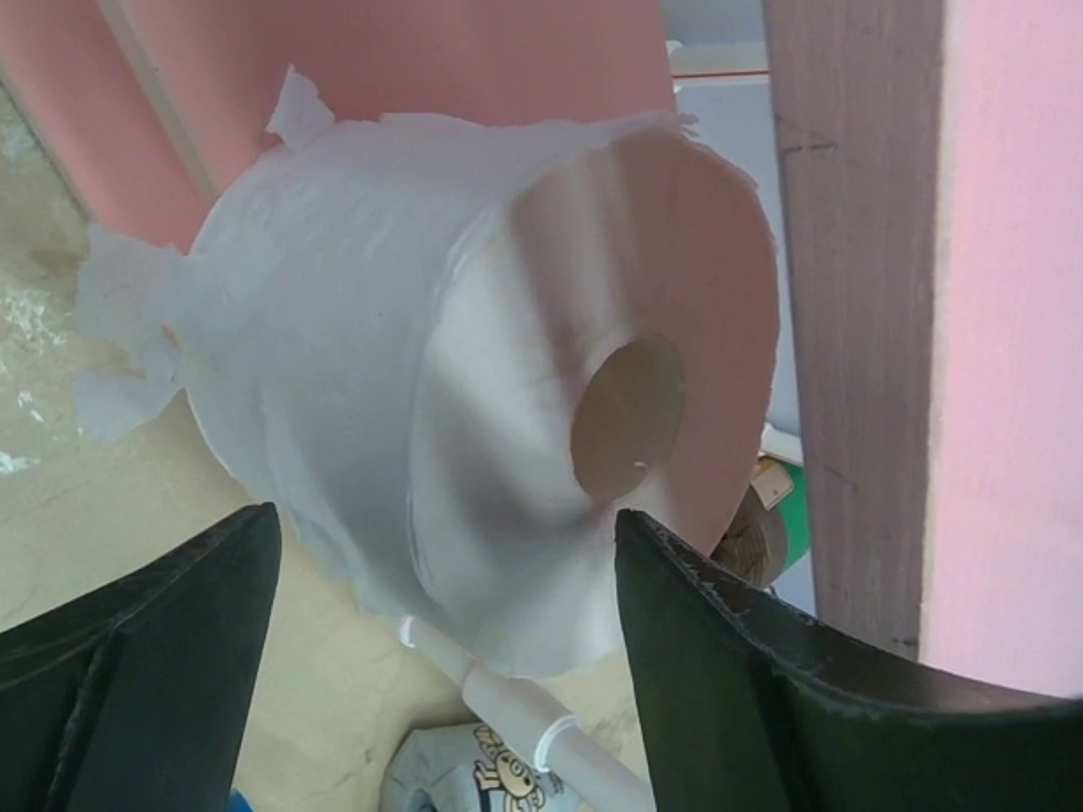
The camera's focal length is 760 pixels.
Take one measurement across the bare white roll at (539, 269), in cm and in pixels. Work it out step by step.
Real size ≈ 10.2 cm
Opposite edges: (291, 516), (682, 128)
Size in pixels = sqrt((682 - 291)^2 + (516 - 128)^2) = 551 px
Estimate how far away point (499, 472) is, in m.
0.126
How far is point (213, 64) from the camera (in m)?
0.177
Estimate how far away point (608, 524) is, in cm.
15.1
